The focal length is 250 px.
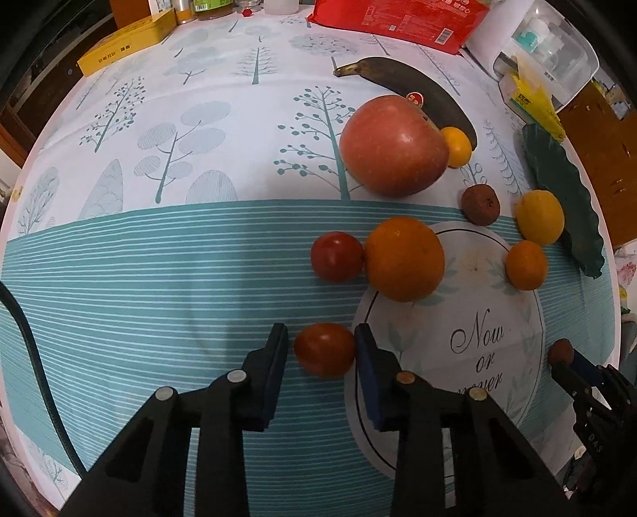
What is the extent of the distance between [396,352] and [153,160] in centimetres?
21.6

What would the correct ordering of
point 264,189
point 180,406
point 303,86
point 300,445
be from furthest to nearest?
point 303,86, point 264,189, point 300,445, point 180,406

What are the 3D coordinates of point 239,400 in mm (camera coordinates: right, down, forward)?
(-26, 44, 71)

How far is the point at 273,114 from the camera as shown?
0.535ft

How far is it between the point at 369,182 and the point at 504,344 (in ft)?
0.521

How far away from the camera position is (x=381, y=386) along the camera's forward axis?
0.077m

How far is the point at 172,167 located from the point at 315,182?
4.10 inches

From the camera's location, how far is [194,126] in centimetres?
15.3

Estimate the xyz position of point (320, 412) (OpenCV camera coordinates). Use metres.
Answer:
(0.002, 0.079, 0.120)

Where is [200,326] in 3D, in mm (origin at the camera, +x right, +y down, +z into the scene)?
(-65, 31, 123)

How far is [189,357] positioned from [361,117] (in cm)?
16.5

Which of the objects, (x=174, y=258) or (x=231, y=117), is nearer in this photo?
(x=174, y=258)

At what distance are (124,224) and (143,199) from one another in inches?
0.86

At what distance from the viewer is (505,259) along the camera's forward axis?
161 mm

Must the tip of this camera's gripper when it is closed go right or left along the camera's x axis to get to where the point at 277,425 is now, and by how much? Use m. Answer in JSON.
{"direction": "left", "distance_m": 0.022}

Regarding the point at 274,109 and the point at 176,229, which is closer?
the point at 176,229

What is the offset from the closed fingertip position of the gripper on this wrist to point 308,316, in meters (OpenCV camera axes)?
(-0.004, -0.009, 0.001)

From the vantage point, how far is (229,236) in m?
0.136

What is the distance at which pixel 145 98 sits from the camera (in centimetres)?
15.8

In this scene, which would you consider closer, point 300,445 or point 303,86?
point 300,445

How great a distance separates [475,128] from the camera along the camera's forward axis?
19.9 centimetres

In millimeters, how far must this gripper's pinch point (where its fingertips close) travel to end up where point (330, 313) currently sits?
13

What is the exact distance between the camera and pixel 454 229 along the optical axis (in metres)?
0.158

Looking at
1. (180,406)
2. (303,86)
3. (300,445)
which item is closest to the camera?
(180,406)

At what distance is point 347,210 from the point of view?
5.89 inches

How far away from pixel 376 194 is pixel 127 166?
19.3 centimetres

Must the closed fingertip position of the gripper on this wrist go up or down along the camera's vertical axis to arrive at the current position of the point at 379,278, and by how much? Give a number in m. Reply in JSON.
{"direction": "up", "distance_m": 0.031}
